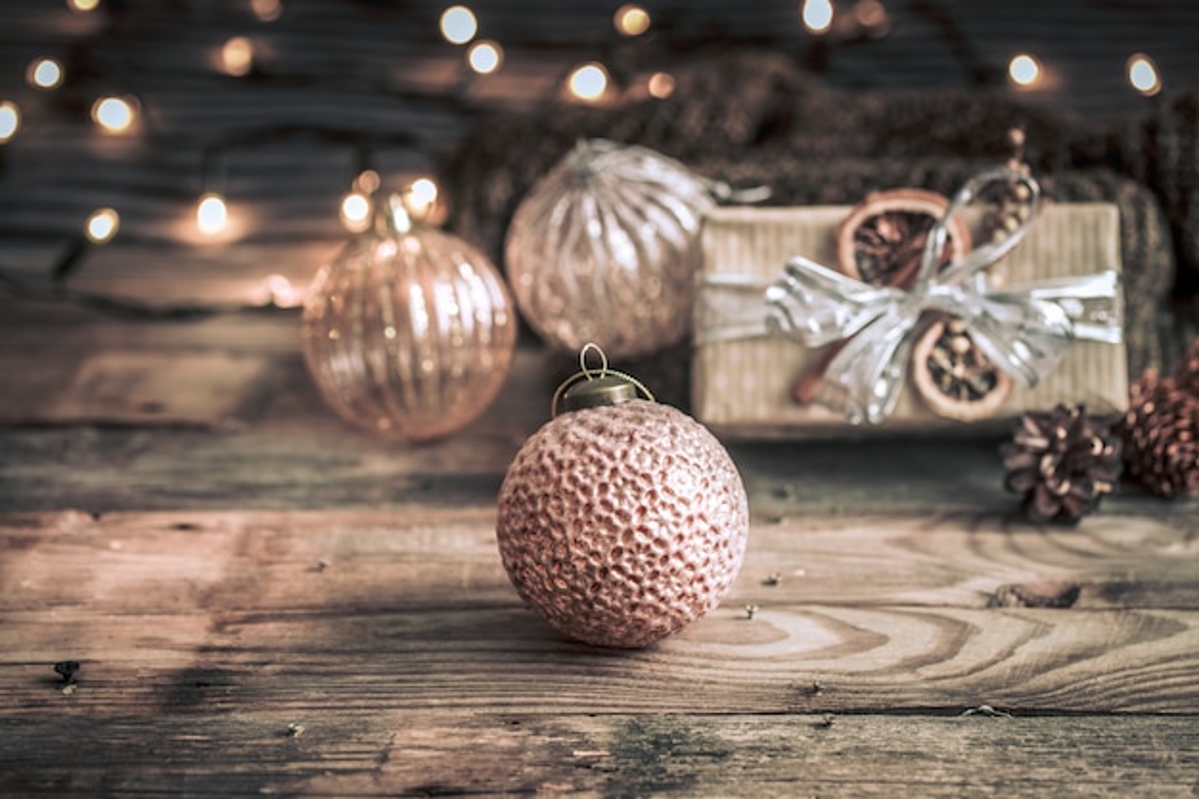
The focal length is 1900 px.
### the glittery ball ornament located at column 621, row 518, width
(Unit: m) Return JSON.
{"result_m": 0.075}

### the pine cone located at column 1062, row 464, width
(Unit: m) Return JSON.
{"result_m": 0.040}

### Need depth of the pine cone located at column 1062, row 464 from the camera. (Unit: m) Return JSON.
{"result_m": 0.669}

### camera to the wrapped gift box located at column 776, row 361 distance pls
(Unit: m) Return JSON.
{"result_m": 0.710}

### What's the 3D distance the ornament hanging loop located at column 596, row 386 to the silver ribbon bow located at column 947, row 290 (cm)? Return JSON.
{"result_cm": 15.7}

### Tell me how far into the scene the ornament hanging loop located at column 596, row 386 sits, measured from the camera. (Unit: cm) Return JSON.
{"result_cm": 59.6}

